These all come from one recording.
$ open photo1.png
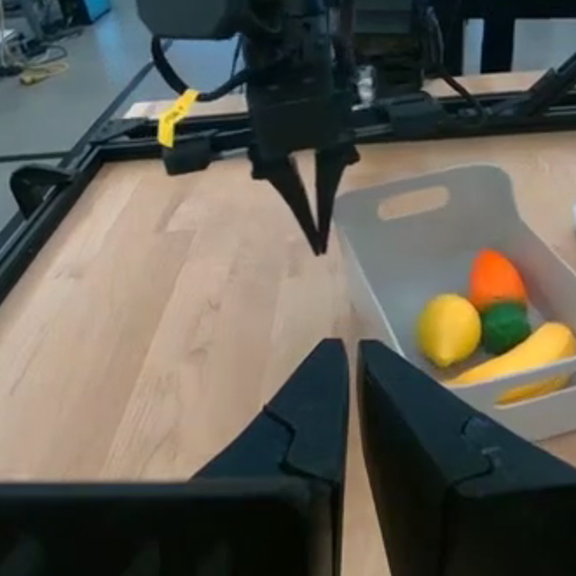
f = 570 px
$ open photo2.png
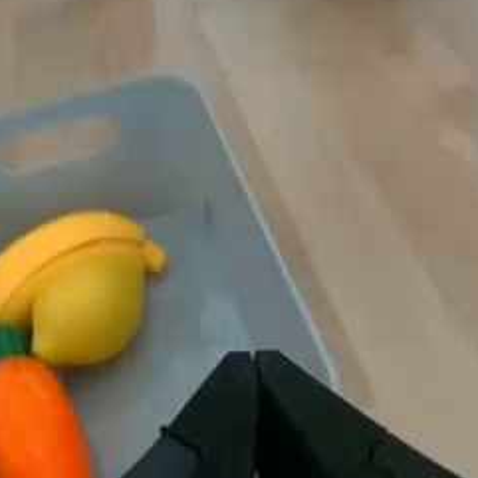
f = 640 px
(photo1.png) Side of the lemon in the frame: right.
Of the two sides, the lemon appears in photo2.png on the left.
